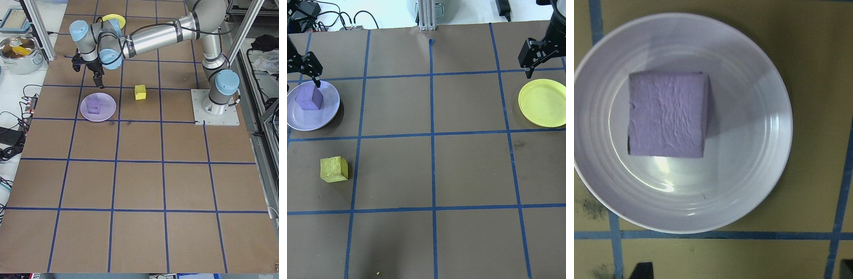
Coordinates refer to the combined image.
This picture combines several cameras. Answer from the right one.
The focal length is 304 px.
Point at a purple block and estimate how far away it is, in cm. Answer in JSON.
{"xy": [667, 113], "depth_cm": 22.1}
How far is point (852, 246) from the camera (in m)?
0.340
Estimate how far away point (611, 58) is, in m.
0.253
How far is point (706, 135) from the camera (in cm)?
29.1
